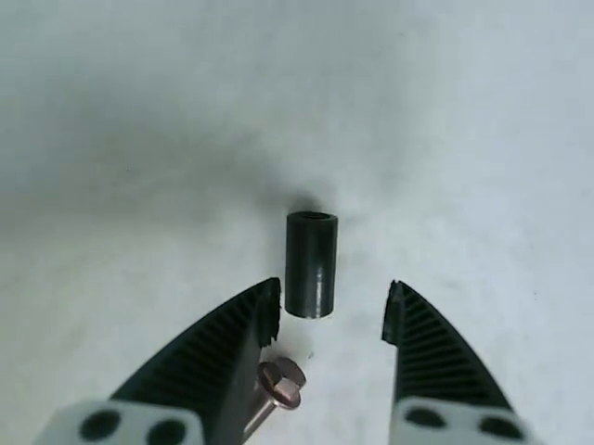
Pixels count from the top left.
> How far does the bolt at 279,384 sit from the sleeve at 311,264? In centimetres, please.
The bolt at 279,384 lies at a distance from the sleeve at 311,264 of about 4.9 centimetres.
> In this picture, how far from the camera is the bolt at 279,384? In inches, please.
The bolt at 279,384 has a depth from the camera of 6.2 inches.
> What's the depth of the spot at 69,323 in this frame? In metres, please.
From the lens, the spot at 69,323 is about 0.152 metres away.
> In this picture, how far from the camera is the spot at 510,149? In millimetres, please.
Relative to the camera, the spot at 510,149 sits at a depth of 171 millimetres.
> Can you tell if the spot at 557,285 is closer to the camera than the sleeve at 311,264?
no
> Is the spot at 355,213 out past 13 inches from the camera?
no
